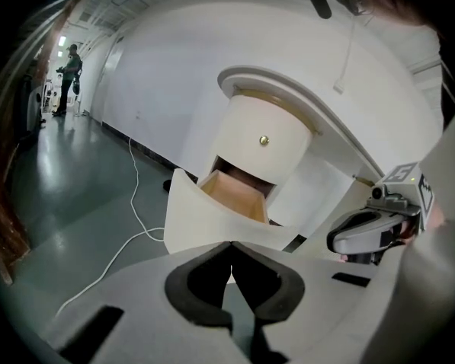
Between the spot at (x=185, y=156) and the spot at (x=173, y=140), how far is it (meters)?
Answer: 0.213 m
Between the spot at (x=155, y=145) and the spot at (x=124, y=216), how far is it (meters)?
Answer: 0.890 m
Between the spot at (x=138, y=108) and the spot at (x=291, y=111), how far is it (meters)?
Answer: 1.653 m
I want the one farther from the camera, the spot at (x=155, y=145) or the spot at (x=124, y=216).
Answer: the spot at (x=155, y=145)
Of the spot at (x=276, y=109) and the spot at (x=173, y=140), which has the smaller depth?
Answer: the spot at (x=276, y=109)
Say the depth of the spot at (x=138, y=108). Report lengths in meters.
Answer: 1.069 m
